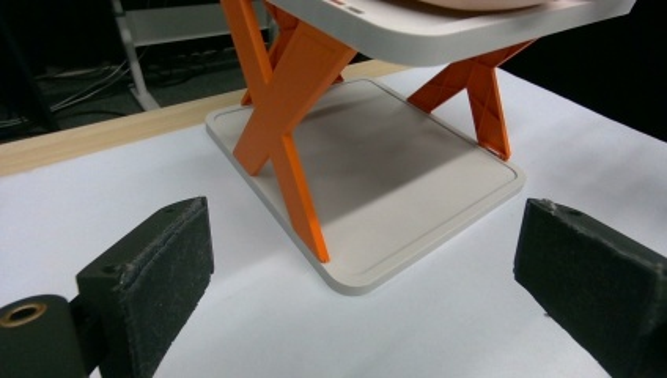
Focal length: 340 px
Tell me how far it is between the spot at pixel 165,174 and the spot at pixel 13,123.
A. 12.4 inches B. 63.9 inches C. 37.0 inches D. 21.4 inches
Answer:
B
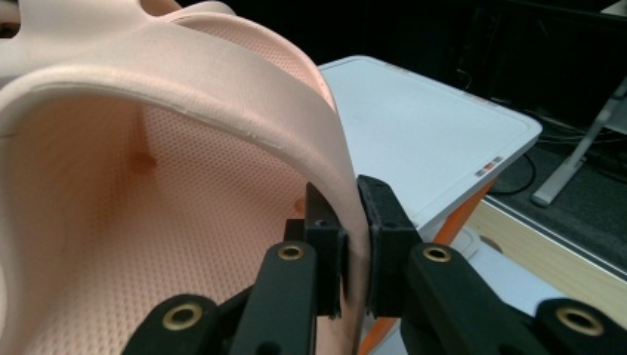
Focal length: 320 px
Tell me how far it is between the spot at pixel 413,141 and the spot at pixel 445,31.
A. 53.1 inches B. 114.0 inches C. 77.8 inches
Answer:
A
